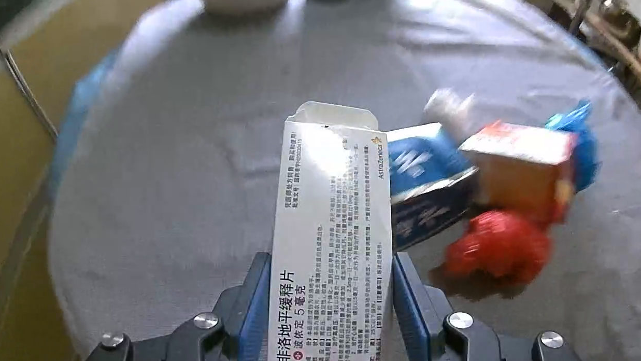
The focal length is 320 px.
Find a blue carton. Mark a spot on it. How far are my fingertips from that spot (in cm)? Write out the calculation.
Where the fingertips would meet: at (328, 262), depth ≈ 13.1 cm
Blue carton: at (434, 184), depth ≈ 19.9 cm
Ahead = object depth − fingertip depth = 19.9 − 13.1 = 6.8 cm
Right of the fingertips ≈ 6.9 cm
Down from the fingertips ≈ -3.1 cm
Straight-line distance = √(ahead² + right² + down²) = √(6.8² + 6.9² + (-3.1)²) = 10.2 cm
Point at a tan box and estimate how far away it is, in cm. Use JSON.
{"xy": [526, 170], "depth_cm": 18.0}
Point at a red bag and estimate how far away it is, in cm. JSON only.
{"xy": [500, 243], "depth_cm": 17.7}
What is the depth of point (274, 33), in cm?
37.9
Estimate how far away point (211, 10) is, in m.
0.416
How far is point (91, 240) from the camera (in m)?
0.206
